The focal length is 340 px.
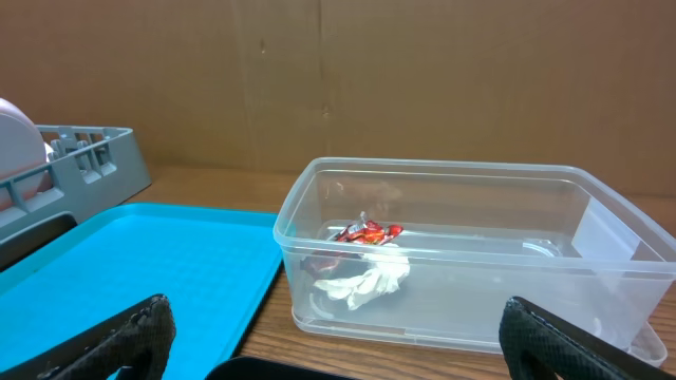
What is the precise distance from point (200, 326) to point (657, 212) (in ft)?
2.10

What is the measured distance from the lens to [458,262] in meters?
0.25

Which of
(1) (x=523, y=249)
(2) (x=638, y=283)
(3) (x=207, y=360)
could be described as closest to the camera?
(2) (x=638, y=283)

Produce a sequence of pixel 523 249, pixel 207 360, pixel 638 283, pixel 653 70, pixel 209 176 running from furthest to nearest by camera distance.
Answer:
pixel 209 176
pixel 653 70
pixel 523 249
pixel 207 360
pixel 638 283

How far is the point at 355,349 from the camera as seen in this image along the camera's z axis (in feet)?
0.99

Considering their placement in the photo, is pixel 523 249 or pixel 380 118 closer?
pixel 523 249

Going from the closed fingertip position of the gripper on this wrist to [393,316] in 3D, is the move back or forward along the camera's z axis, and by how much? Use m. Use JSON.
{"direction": "forward", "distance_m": 0.206}

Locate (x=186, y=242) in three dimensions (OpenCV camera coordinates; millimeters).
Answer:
(-198, 71, 454)

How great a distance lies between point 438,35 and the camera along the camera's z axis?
1.673 ft

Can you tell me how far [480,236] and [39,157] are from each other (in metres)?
0.58

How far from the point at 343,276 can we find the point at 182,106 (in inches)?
21.04

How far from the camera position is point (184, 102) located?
65.3cm

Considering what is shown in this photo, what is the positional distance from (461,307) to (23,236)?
1.679ft

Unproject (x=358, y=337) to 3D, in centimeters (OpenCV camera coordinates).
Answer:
(2.1, 13.4, 30.9)

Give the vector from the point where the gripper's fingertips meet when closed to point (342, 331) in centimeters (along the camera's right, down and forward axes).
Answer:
(0.7, 9.6, 21.7)

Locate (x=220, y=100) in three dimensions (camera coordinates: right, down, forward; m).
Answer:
(-0.213, -0.163, 0.634)

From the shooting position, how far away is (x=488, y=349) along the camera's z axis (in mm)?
293

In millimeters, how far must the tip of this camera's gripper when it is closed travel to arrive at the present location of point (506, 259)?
200

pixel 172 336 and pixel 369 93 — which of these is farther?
pixel 369 93

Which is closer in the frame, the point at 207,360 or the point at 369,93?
the point at 207,360

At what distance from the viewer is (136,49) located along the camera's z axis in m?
0.63

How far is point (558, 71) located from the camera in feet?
1.63

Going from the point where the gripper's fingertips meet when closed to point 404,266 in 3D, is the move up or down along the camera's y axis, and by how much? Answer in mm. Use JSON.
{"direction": "down", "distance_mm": 25}

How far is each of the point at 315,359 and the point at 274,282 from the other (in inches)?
4.33

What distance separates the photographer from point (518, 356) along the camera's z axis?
8.6 cm

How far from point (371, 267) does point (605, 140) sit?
0.48m

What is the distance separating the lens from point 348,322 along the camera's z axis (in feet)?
1.03
